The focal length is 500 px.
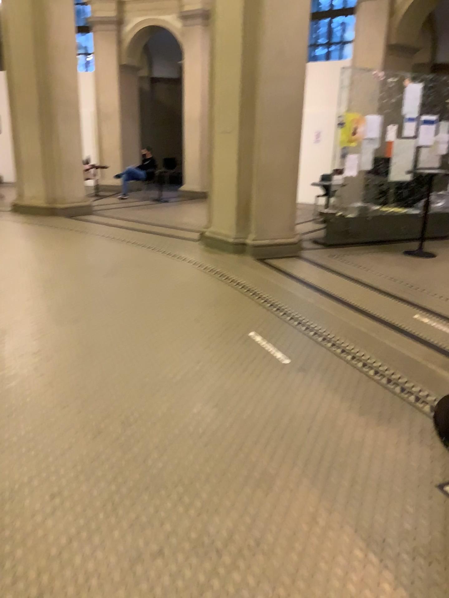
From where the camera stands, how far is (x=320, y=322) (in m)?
4.16

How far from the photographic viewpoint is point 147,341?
371cm

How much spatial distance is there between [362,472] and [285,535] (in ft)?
1.85

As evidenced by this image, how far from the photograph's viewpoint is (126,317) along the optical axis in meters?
4.14

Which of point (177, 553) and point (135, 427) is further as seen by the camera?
point (135, 427)

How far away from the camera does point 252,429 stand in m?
2.63

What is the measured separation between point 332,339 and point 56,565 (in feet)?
8.50

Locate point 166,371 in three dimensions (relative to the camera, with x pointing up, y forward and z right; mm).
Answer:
(-517, 3258, -376)

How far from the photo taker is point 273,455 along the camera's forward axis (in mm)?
2418

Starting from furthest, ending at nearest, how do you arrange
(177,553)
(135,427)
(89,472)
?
(135,427), (89,472), (177,553)

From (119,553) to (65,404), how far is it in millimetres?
1166

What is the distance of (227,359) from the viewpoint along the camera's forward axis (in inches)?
136

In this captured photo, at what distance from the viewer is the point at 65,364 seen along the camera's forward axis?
330cm

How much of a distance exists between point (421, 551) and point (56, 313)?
3.25m

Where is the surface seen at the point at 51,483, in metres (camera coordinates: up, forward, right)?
(-0.84, 2.19, -0.76)

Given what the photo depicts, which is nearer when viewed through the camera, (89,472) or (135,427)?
(89,472)

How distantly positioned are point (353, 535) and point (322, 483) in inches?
11.9

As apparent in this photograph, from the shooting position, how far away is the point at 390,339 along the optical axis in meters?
3.88

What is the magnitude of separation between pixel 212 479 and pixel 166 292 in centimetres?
272

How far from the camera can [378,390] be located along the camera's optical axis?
309cm

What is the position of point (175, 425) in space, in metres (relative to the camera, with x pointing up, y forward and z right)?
(-0.71, 2.65, -0.26)

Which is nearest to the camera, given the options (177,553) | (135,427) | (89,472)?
(177,553)
